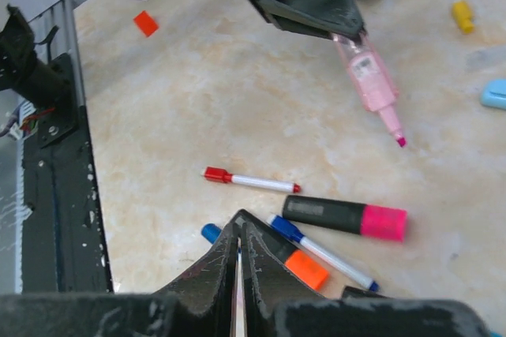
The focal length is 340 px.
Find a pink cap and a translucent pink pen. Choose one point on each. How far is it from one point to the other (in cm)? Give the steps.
Pink cap: at (385, 220), depth ≈ 27.3 cm
Translucent pink pen: at (366, 69), depth ≈ 25.2 cm
Gap across the image ≈ 11.7 cm
Depth gap = 27.3 − 25.2 = 2.1 cm
Distance = √(gap across the image² + depth gap²) = √(11.7² + 2.1²) = 11.9 cm
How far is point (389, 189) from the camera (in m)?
0.300
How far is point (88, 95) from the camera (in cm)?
53.6
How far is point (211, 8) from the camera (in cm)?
51.4
